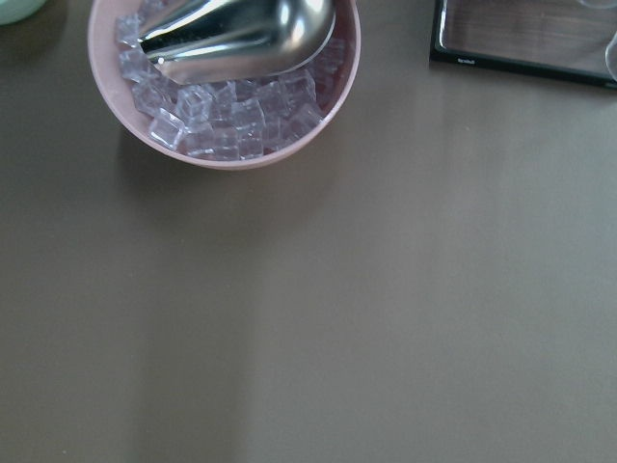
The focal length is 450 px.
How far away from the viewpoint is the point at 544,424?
0.39m

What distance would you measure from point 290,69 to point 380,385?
27.3 cm

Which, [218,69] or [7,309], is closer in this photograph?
[218,69]

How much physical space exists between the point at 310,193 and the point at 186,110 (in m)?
0.13

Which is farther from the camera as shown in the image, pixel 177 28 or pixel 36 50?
pixel 36 50

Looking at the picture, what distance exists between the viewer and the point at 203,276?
1.282 feet

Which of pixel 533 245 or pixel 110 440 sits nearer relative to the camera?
pixel 110 440

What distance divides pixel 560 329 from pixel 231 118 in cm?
33.7

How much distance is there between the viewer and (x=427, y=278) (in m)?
0.40

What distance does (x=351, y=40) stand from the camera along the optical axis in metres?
0.34

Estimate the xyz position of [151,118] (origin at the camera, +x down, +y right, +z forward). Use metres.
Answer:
(-0.086, -0.121, 0.342)

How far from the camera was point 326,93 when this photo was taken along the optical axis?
357mm

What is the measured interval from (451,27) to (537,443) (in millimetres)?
381

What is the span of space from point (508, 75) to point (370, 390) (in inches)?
12.44

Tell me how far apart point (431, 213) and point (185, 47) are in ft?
0.81

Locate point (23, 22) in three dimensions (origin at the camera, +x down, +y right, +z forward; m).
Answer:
(-0.193, -0.266, 0.411)

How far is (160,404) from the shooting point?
0.38 m

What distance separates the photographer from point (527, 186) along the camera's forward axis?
40.9 cm

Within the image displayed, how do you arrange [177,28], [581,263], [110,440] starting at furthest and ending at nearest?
[581,263] > [110,440] > [177,28]

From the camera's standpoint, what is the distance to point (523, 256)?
1.316 ft

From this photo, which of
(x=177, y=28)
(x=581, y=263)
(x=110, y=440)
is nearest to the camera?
(x=177, y=28)

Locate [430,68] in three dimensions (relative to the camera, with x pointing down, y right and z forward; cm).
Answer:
(-15.1, 11.3, 41.8)

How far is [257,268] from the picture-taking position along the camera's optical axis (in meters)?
0.39
